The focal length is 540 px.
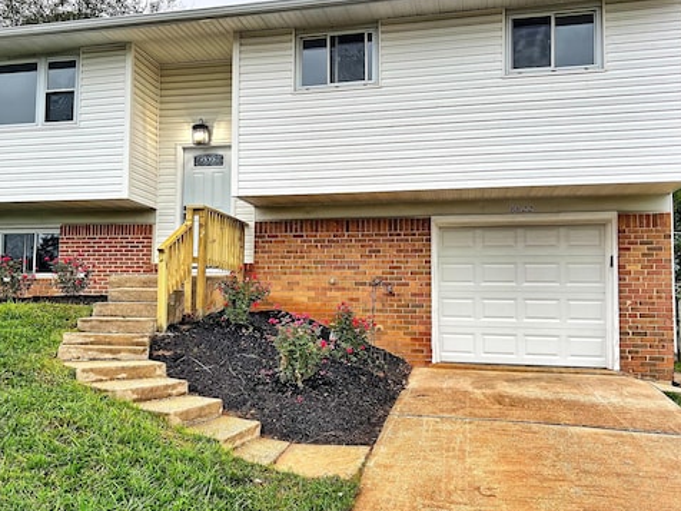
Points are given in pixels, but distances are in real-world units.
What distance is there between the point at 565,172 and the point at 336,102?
10.4 ft

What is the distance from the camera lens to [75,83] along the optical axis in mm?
8373

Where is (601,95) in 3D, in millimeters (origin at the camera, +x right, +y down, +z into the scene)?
(3282, -2028, 7165)

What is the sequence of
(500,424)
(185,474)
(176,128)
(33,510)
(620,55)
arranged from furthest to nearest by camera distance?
1. (176,128)
2. (620,55)
3. (500,424)
4. (185,474)
5. (33,510)

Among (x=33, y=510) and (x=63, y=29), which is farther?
(x=63, y=29)

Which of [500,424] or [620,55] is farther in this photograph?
[620,55]

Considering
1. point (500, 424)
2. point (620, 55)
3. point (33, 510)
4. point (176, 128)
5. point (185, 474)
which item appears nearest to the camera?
point (33, 510)

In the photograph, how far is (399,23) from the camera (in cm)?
766

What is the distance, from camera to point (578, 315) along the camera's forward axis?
7.94m

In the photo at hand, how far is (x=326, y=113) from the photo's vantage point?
7.72 meters

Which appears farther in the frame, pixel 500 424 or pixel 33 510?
pixel 500 424

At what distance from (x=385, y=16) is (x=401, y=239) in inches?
125

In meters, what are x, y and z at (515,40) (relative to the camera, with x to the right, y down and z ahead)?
(2.34, -2.89, 7.53)

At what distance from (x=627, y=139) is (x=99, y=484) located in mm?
6945

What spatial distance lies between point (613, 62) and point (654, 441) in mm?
4799

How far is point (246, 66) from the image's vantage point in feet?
26.1

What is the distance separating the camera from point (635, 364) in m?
7.70

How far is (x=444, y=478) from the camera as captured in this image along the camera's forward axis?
3745 mm

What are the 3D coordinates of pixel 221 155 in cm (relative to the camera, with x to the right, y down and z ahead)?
(-204, -171, 910)

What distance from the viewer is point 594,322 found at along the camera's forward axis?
7.90m

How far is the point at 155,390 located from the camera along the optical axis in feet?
14.8

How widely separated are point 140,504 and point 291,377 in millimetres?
2630

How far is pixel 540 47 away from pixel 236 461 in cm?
659
